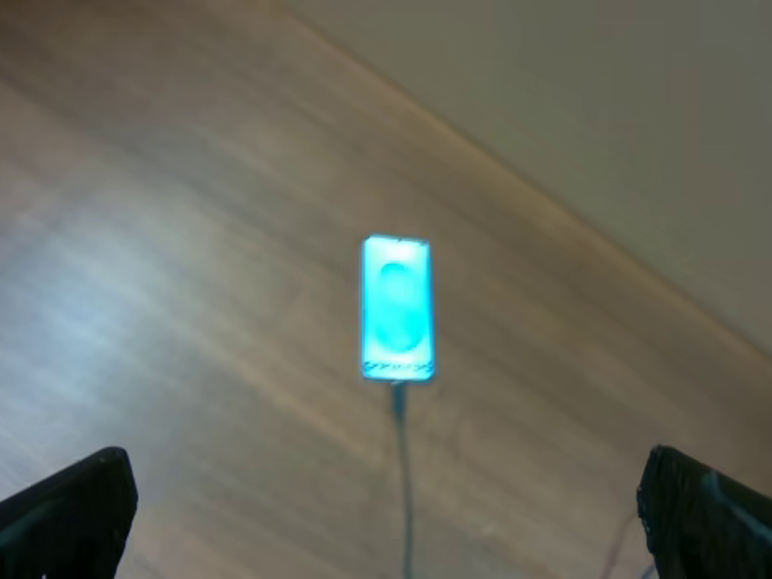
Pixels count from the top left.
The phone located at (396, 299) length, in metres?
about 0.147 metres
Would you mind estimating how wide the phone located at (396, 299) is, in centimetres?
about 7.3 centimetres
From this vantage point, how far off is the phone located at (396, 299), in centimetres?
about 52.5 centimetres
